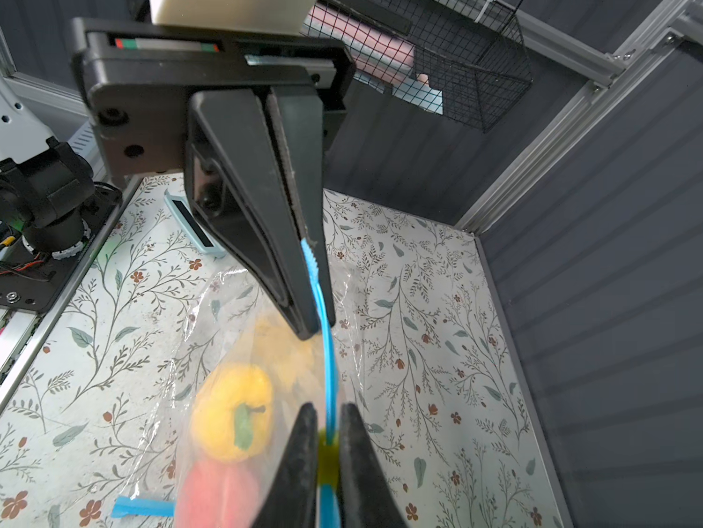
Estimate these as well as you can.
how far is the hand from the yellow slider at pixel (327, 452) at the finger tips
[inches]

0.5 inches

